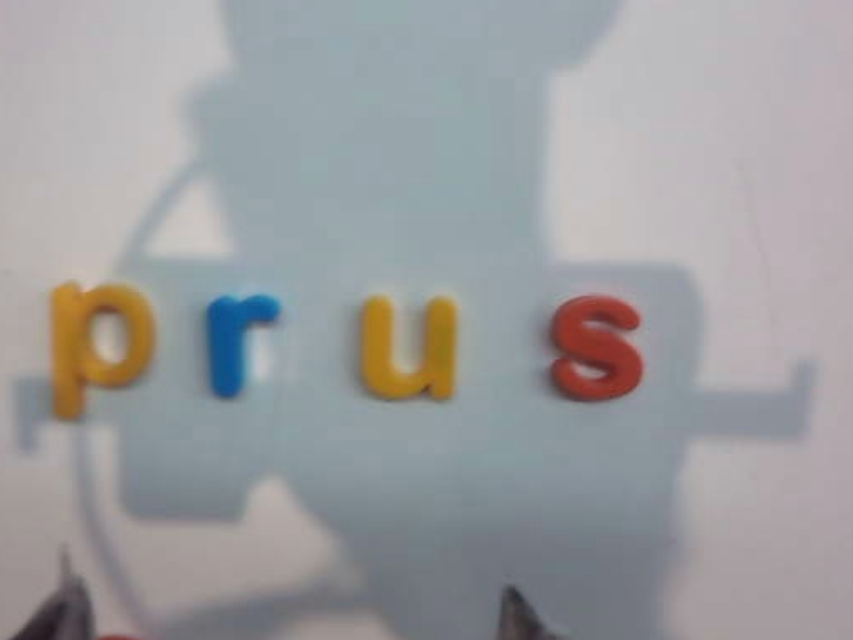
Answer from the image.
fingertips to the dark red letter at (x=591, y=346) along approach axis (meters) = 0.081
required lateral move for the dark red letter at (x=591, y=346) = right
